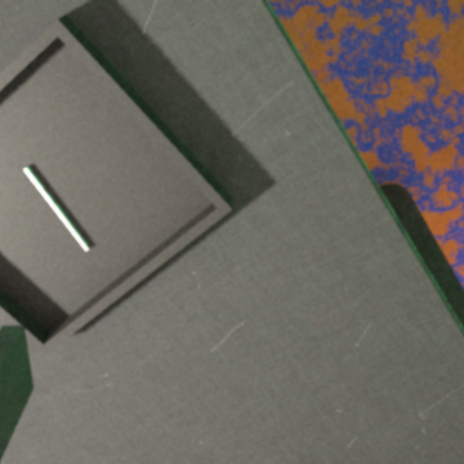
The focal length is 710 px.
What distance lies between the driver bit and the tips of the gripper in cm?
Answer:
It measures 31.3 cm.
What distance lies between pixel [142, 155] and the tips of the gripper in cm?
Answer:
It measures 29.2 cm.
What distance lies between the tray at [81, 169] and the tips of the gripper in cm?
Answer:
It measures 30.4 cm.
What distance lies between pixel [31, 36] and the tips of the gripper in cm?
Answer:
It measures 31.2 cm.
